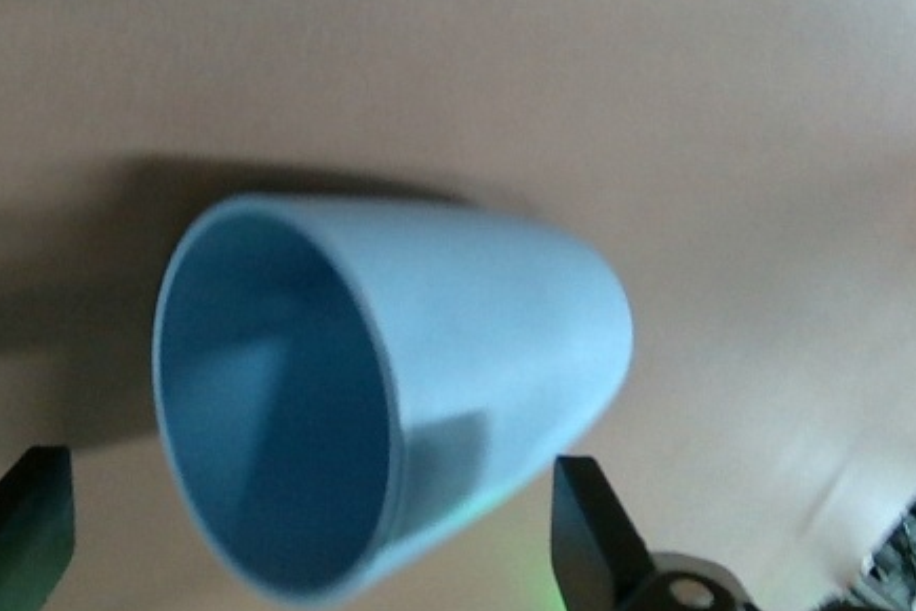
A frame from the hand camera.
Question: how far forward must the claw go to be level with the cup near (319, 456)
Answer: About 3.2 centimeters.

